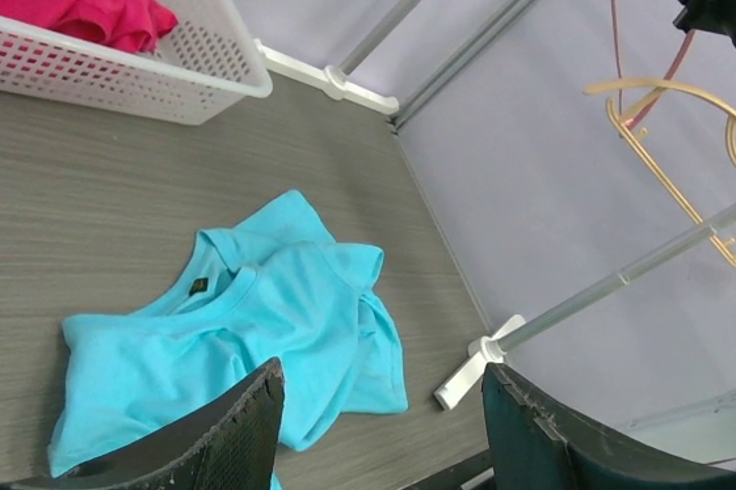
Straight-line range from the fingertips to the blue t-shirt seen at (269, 287): 15.4 in.
